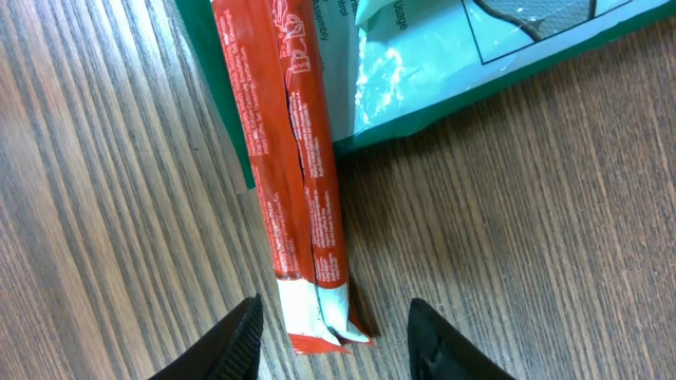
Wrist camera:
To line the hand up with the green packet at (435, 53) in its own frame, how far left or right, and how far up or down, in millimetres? 25 millimetres to the right, 67 millimetres up.
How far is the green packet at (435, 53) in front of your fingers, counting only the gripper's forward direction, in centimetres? 2.0 centimetres.
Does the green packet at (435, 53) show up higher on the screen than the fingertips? Yes.
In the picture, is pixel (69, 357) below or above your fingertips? Below.
